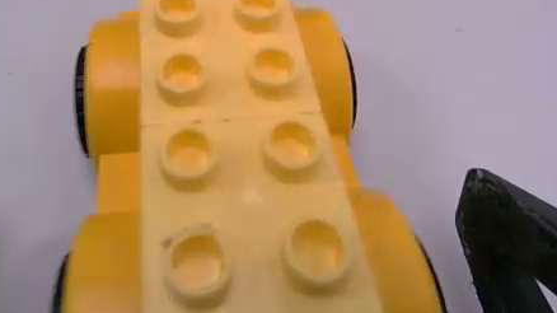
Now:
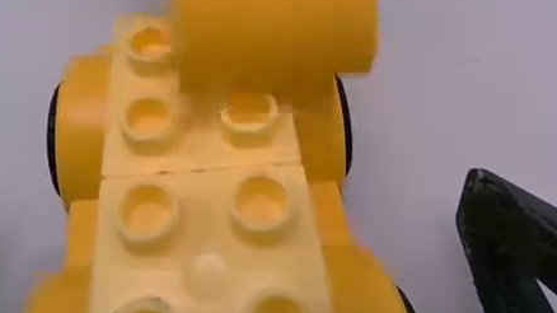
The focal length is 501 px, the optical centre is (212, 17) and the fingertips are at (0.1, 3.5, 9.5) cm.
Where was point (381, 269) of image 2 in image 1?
[397, 208]
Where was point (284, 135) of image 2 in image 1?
[306, 89]
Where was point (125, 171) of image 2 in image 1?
[163, 120]
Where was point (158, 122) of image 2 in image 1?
[191, 77]
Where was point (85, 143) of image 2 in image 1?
[113, 102]
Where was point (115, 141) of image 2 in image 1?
[151, 95]
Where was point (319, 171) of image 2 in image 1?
[331, 126]
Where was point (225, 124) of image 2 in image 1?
[254, 78]
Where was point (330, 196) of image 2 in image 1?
[342, 146]
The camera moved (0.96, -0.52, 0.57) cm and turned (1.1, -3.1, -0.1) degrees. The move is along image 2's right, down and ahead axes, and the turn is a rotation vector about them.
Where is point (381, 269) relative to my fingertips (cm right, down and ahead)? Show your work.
In image 1: (397, 208)
Lens distortion: small
Corrected for the turn = (397, 208) rotated by (-1.1, 3.1, 0.1) degrees = (430, 224)
Disparity in x = 430 - 381 = 49 px
Pixels from centre = 430 - 212 = 218 px
Depth = (focal length * move right - pixels from centre * move ahead) / disparity = (501 * 0.96 - 218 * 0.57) / 49 = (480.96 - 124.26) / 49 = 356.7 / 49 = 7.3 cm
Right of the camera = (x - centre x) * depth / focal length = (381 - 212) * 7.3 / 501 = 2.5 cm
Down from the camera = (y - centre y) * depth / focal length = (269 - 17) * 7.3 / 501 = 3.7 cm
Offset = (right, down, depth) - fingertips = (2.5, 3.7, 7.3) - (0.1, 3.5, 9.5) = (2.4, 0.2, -2.2) cm
Would the fingertips close on that exact spot? maybe
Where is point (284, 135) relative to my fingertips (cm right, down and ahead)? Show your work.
In image 1: (306, 89)
Lens distortion: small
Corrected for the turn = (306, 89) rotated by (-1.1, 3.1, 0.1) degrees = (335, 100)
Disparity in x = 335 - 284 = 51 px
Pixels from centre = 335 - 212 = 123 px
Depth = (focal length * move right - pixels from centre * move ahead) / disparity = (501 * 0.96 - 123 * 0.57) / 51 = (480.96 - 70.11) / 51 = 410.85 / 51 = 8.1 cm
Right of the camera = (x - centre x) * depth / focal length = (284 - 212) * 8.1 / 501 = 1.2 cm
Down from the camera = (y - centre y) * depth / focal length = (135 - 17) * 8.1 / 501 = 1.9 cm
Offset = (right, down, depth) - fingertips = (1.2, 1.9, 8.1) - (0.1, 3.5, 9.5) = (1.1, -1.6, -1.4) cm
Would the fingertips close on that exact spot? no
